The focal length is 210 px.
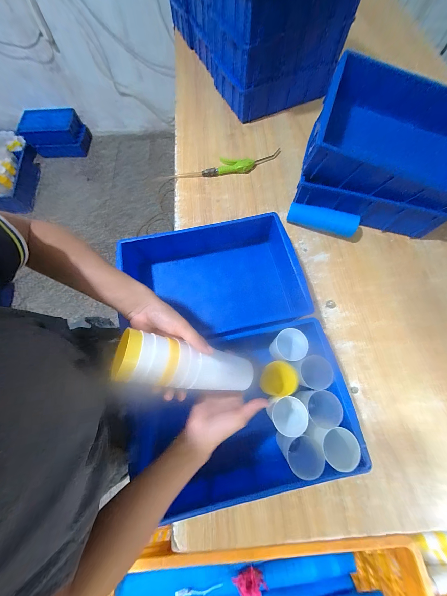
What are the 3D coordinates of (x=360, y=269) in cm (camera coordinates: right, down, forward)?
(37.7, -8.0, 57.2)

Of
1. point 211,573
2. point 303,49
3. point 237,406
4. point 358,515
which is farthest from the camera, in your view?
point 303,49

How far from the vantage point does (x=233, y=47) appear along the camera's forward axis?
0.63 m

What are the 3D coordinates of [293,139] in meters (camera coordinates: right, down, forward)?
(0.250, -0.566, 0.744)

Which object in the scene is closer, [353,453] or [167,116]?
[353,453]

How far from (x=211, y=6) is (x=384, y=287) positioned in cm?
103.0

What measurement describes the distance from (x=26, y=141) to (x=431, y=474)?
8.829 feet

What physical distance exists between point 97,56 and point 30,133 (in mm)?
783

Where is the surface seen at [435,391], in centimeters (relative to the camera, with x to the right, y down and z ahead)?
(47.9, 21.1, 47.0)

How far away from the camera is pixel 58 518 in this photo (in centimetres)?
18.2

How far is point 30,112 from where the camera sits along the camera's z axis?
1471 mm

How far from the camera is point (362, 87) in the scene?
0.52 m

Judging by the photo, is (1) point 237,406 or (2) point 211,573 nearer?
(1) point 237,406

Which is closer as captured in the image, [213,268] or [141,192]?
[213,268]

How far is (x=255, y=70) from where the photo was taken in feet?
2.21

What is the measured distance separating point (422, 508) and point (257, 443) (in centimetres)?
33.3

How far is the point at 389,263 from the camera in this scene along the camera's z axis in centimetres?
57.6

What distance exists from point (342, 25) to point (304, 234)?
2.174 ft

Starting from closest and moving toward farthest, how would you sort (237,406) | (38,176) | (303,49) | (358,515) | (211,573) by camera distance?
(237,406) < (358,515) < (211,573) < (303,49) < (38,176)

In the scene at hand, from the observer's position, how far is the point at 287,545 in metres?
0.40

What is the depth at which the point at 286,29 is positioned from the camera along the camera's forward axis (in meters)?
0.60

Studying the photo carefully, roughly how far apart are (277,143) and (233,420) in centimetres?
86.4

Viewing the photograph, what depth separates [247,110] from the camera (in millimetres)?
770
